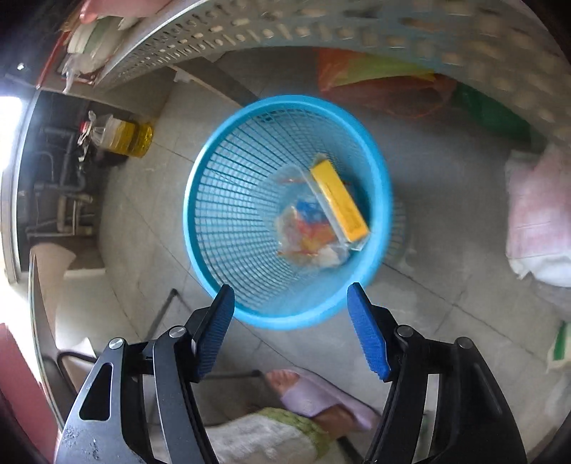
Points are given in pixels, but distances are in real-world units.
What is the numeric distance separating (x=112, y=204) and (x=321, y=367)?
141.5 centimetres

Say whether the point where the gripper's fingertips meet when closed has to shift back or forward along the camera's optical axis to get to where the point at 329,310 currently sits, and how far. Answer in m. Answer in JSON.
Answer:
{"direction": "forward", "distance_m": 0.065}

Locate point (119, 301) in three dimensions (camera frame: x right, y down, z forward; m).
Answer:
(-0.959, 0.371, 0.894)

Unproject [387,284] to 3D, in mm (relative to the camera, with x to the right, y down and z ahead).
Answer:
(173, 91, 366)

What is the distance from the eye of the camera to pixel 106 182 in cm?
113.7

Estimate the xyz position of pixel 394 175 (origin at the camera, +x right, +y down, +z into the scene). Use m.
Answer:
(0.190, -0.110, 0.367)

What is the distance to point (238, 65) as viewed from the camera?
57.6cm

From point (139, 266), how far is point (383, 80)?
1.025 metres

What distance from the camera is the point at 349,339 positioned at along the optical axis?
38.7cm

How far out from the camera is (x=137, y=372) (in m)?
0.051

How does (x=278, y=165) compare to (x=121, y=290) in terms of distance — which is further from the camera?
(x=121, y=290)

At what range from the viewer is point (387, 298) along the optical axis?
0.363m

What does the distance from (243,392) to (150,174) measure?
2.939 feet

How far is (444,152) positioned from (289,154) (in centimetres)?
29.2

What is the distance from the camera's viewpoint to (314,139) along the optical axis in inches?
11.64

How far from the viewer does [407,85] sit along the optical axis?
0.258m

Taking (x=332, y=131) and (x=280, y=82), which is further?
(x=280, y=82)

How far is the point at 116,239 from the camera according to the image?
0.938 meters

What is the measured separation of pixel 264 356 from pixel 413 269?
1.263 feet

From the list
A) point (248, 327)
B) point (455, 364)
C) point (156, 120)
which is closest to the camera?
point (455, 364)

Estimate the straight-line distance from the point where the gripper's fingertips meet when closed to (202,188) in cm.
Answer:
23.2

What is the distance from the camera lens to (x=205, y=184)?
11.58 inches

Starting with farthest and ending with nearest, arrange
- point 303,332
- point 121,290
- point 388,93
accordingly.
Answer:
point 121,290 > point 303,332 > point 388,93

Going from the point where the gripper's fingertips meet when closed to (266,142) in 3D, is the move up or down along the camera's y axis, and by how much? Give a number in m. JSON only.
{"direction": "up", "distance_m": 0.176}

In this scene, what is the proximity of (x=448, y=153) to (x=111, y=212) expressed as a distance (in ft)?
5.169

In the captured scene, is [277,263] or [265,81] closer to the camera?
[277,263]

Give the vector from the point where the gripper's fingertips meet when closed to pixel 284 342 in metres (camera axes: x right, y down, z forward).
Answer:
(-0.017, 0.204, 0.319)
